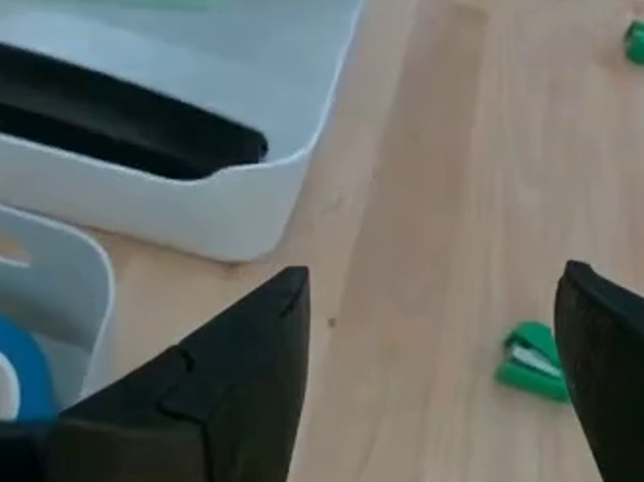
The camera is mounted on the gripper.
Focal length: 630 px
Where, right or left, would the black stapler be in a top-bottom flipped copy of the picture?
A) left B) right
A) left
For someone behind the camera facing the same way, is the black stapler on their right-hand side?
A) yes B) no
B) no
